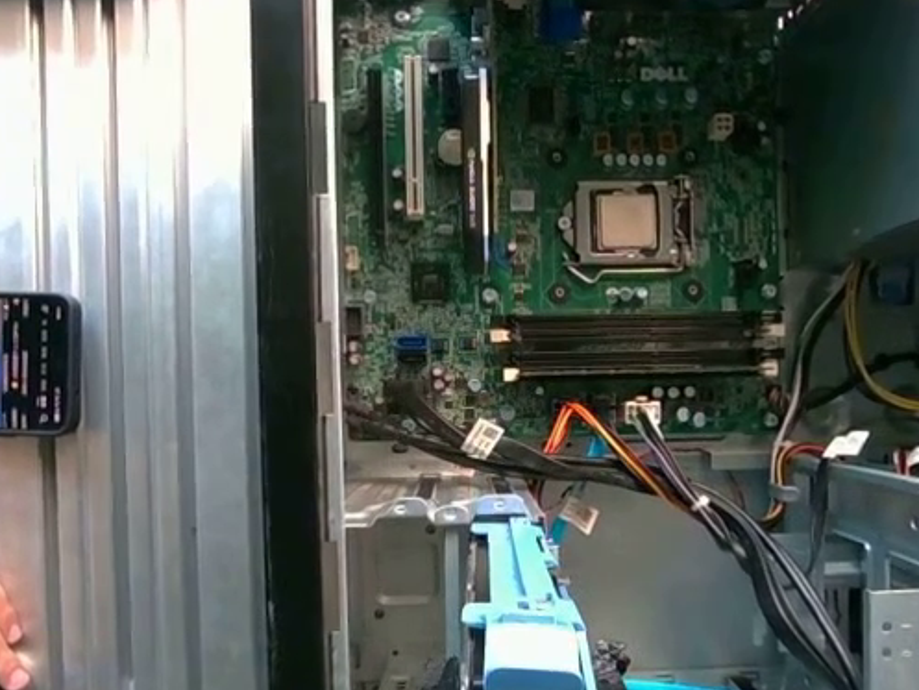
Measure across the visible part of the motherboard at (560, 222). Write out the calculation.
Actual size ≈ 20.8 cm
Edge pixels: (560, 15), (560, 400)
Size in pixels = 400 − 15 = 385 px
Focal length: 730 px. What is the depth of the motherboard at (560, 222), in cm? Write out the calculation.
Distance from the camera = focal length × actual size / size in pixels = 730 × 20.8 / 385 = 39.4 cm
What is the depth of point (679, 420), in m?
0.405
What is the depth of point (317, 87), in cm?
25.0
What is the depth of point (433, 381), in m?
0.400
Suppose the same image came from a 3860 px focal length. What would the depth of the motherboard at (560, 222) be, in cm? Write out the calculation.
Distance from the camera = focal length × actual size / size in pixels = 3860 × 20.8 / 385 = 208.5 cm
